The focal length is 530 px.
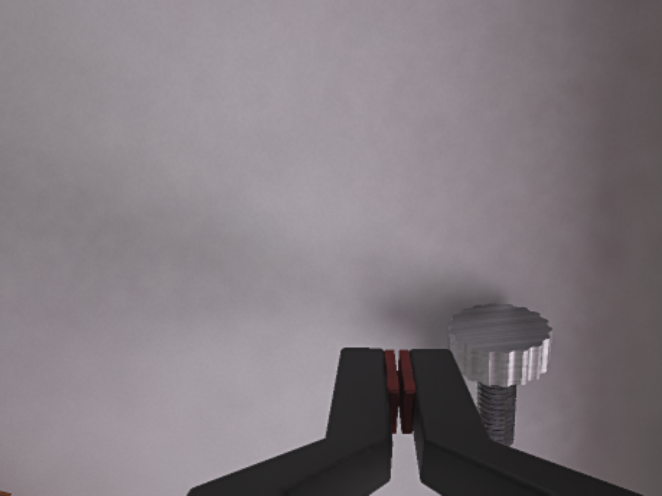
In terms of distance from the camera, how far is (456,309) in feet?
0.443

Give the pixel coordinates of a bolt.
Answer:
(499, 358)

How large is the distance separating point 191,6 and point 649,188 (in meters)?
0.109

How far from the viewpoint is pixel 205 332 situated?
13.8 centimetres

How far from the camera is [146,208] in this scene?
126mm

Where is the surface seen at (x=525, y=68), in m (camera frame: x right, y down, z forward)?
(0.041, -0.038, 0.115)

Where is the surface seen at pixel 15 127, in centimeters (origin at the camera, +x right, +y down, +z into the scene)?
(-6.9, -2.6, 12.0)

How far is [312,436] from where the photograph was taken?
0.492 feet

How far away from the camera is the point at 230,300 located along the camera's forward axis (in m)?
0.135

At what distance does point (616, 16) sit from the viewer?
4.39 inches

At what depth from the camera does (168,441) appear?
15.1 cm

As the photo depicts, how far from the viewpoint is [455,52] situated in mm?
114
